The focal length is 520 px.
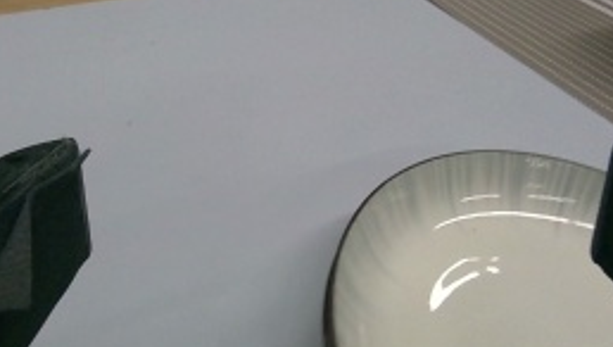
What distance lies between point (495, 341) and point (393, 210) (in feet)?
0.208

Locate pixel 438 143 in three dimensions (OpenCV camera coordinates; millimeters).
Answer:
(77, -18, 305)

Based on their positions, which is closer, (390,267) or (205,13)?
(390,267)

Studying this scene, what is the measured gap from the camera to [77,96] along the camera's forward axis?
0.973ft

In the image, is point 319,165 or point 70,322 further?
point 319,165

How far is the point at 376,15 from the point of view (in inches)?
16.47

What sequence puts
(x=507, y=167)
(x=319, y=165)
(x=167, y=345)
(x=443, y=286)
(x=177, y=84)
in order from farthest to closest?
(x=177, y=84) > (x=319, y=165) > (x=507, y=167) > (x=443, y=286) > (x=167, y=345)

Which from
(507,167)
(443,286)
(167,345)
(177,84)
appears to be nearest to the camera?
(167,345)

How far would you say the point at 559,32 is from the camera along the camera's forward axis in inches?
16.96

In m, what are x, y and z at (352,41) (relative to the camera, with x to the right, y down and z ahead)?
(0.035, -0.099, 0.381)

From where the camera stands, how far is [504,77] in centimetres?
36.9

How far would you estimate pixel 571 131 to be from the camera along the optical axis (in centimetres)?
33.0

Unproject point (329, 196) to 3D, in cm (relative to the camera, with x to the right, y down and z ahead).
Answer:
(1.1, 1.1, 26.3)

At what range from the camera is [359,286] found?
0.196 meters

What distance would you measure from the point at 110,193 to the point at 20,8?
0.232 meters

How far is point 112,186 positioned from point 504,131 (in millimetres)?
231

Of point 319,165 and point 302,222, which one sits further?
point 319,165

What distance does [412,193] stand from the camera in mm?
225

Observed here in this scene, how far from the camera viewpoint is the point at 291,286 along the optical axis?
0.222 meters

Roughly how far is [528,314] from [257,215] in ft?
0.407

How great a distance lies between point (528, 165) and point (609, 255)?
0.526ft

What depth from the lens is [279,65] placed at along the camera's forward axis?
34.6 centimetres

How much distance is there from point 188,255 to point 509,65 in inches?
10.98
